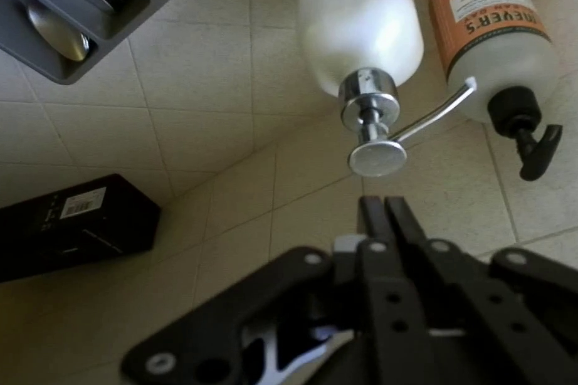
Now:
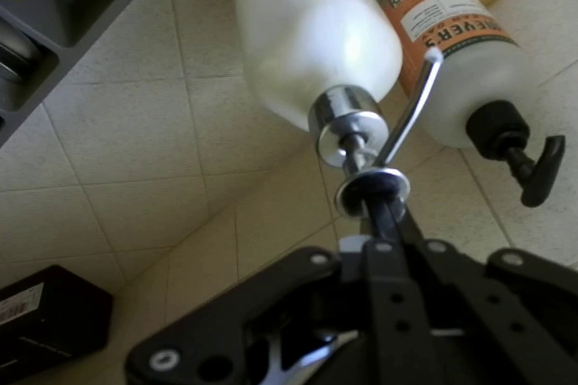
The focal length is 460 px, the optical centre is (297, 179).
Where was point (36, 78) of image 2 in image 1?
[127, 12]
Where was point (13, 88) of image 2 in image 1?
[107, 19]
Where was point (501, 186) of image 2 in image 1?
[511, 159]
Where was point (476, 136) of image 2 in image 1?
[494, 114]
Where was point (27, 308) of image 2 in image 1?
[91, 207]
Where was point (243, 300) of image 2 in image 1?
on the gripper
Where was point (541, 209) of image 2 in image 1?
[538, 184]
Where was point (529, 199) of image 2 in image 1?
[527, 174]
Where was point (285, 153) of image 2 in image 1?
[328, 104]
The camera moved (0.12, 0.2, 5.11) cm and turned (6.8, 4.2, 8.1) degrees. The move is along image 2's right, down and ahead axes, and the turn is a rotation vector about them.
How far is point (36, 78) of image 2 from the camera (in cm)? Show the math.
Match in image 1: (127, 12)
Lens distortion: small
Corrected for the turn = (127, 12) rotated by (-6.8, -4.2, -8.1) degrees = (76, 95)
Shift in x = 76 - 36 = 40 px
Pixels from centre = 76 - 297 = -221 px
Depth = (focal length × move right - pixels from centre × move ahead) / shift = (460 × 0.12 - (-221) × 5.11) / 40 = (55.2 - (-1129.31)) / 40 = 1184.51 / 40 = 29.6 cm
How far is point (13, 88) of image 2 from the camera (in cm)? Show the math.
Match in image 1: (107, 19)
Lens distortion: small
Corrected for the turn = (107, 19) rotated by (-6.8, -4.2, -8.1) degrees = (56, 104)
Shift in x = 56 - 13 = 43 px
Pixels from centre = 56 - 297 = -241 px
Depth = (focal length × move right - pixels from centre × move ahead) / shift = (460 × 0.12 - (-241) × 5.11) / 43 = (55.2 - (-1231.51)) / 43 = 1286.71 / 43 = 29.9 cm
